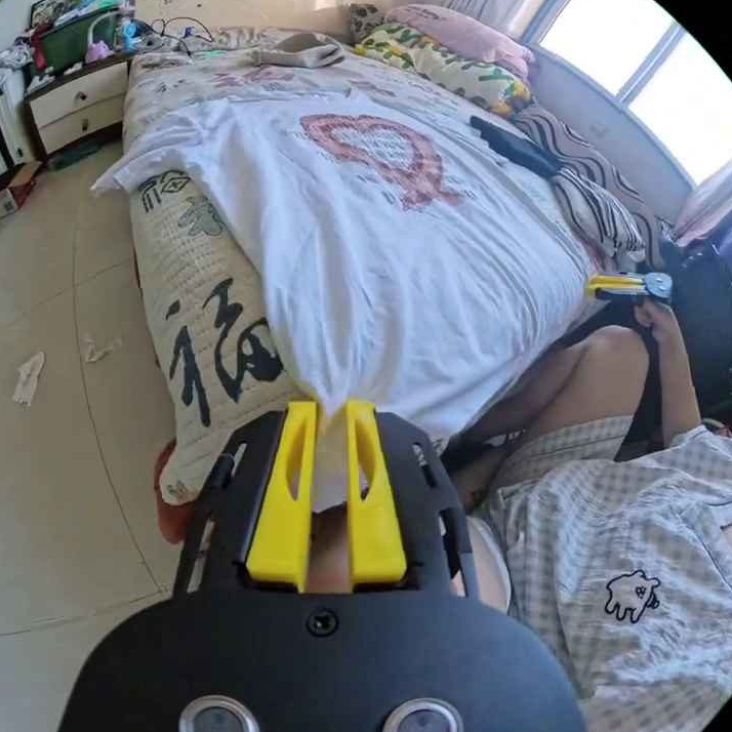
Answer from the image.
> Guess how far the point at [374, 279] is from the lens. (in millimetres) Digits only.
249
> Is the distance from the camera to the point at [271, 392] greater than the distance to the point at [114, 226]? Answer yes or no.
no
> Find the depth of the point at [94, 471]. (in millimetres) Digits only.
464
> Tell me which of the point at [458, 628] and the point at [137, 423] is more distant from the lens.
point at [137, 423]
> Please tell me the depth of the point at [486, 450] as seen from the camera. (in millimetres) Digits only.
692
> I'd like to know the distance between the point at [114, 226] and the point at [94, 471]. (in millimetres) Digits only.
846
